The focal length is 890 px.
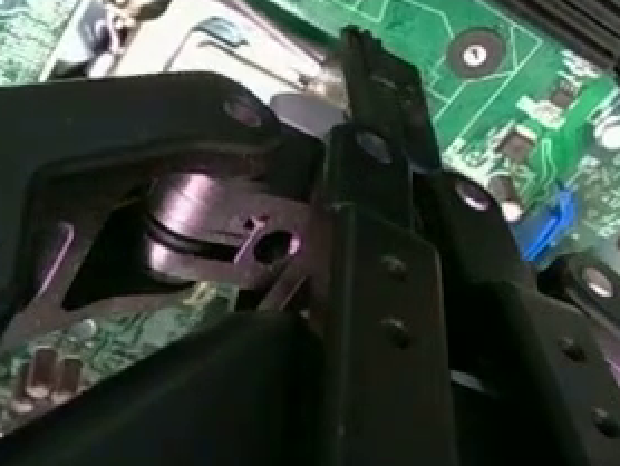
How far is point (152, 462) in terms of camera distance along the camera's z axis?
0.230 ft

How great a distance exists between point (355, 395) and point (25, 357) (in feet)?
0.58

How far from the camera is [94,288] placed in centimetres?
11.1

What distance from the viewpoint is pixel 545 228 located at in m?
0.20

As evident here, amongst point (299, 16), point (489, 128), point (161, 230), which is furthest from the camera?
point (489, 128)

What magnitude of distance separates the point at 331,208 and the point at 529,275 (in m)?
0.03

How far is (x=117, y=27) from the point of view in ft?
0.56

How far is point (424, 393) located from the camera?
81 millimetres

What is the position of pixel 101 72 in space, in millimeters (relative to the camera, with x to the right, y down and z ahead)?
(-42, -33, 177)

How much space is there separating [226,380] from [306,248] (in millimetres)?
29

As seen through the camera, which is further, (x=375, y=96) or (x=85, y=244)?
(x=375, y=96)

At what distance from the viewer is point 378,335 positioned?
0.09m

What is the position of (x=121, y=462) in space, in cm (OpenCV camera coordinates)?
(-1.4, 1.7, 6.9)

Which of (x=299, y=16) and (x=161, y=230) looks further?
(x=299, y=16)

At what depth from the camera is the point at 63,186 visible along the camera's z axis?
91 mm

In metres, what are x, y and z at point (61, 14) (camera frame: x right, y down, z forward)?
(-0.049, -0.043, 0.172)

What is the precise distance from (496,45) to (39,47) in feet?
0.31

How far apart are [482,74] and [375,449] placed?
130mm

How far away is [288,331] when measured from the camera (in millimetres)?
90

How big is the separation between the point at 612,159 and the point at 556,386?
0.13 m

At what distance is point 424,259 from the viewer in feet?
0.33

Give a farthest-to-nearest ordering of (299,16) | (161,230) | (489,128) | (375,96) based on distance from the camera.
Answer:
(489,128) → (299,16) → (375,96) → (161,230)
